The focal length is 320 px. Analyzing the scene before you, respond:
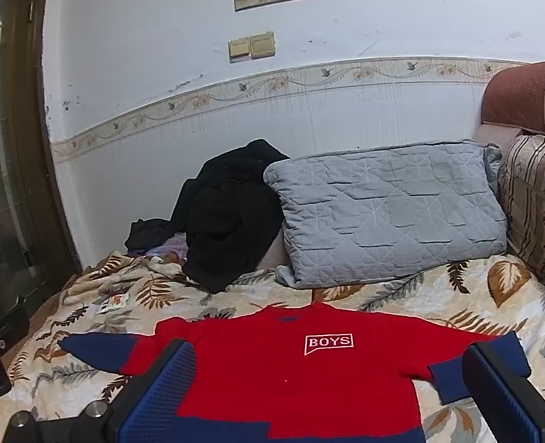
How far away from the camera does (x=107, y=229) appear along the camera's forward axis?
1418 mm

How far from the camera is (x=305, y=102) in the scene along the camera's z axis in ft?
3.528

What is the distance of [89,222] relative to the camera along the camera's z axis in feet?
4.700

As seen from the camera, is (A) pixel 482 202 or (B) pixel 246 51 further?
(B) pixel 246 51

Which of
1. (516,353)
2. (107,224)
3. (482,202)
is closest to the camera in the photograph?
(516,353)

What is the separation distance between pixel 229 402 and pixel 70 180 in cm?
141.1

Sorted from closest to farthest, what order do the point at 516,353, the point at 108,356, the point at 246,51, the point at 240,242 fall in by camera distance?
the point at 516,353
the point at 108,356
the point at 240,242
the point at 246,51

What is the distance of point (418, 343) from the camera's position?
477mm

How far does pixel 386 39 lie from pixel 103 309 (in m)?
1.245

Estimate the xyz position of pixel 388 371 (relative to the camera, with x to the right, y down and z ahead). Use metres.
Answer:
(0.174, 0.234, 0.435)

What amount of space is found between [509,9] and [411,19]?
0.436m

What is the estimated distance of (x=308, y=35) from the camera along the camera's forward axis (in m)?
1.003

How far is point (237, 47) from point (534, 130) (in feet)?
3.316

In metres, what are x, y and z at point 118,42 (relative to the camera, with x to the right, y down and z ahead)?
(-0.710, -0.786, 1.140)

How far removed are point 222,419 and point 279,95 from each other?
100.9 cm

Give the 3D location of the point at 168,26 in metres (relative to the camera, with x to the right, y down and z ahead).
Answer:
(-0.455, -0.789, 1.084)

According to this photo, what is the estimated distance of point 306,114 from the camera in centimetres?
108.7

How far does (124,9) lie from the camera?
1.086 meters

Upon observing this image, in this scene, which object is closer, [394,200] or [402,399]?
[402,399]

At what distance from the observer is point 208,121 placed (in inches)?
45.89

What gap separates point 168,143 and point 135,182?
242mm

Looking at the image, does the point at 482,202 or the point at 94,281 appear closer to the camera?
the point at 482,202

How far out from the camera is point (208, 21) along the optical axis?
1.053m
